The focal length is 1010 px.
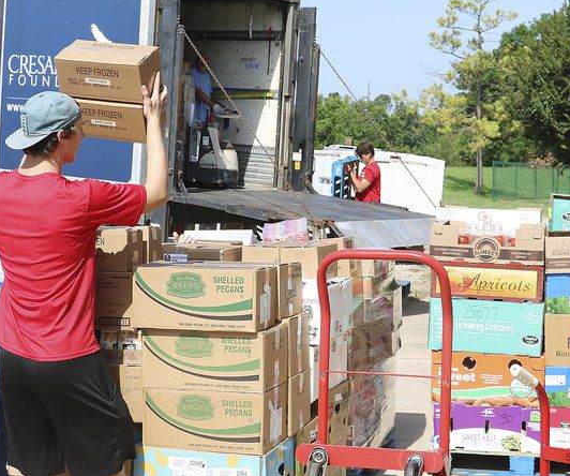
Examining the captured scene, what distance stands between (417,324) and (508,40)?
2417 inches

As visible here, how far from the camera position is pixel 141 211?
12.8 feet

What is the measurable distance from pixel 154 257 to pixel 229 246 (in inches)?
36.3

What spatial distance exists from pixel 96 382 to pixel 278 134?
8.48 meters

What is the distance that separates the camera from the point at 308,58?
12.0 metres

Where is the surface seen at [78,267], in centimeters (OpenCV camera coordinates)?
(-79, 11, 391)

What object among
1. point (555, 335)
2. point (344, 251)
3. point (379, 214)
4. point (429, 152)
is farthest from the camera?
point (429, 152)

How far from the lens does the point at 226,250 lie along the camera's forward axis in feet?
17.2

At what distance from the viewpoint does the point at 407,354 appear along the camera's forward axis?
9.90m

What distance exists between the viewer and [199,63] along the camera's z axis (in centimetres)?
1231

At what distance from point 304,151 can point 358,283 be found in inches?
256

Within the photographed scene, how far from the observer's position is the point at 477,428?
244 inches

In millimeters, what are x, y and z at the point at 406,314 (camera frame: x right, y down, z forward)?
(1515, 954, 12513)

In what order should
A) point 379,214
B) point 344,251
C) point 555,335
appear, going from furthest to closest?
1. point 379,214
2. point 555,335
3. point 344,251

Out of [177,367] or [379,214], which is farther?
[379,214]

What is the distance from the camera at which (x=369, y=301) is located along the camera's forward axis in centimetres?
605

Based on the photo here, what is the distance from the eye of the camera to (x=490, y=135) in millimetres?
43666

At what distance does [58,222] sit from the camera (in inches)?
149

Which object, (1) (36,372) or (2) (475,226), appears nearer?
(1) (36,372)

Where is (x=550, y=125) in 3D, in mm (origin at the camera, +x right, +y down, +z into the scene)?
(5982, -2527, 22622)

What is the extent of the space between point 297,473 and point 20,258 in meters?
1.57

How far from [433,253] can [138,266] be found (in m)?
2.45
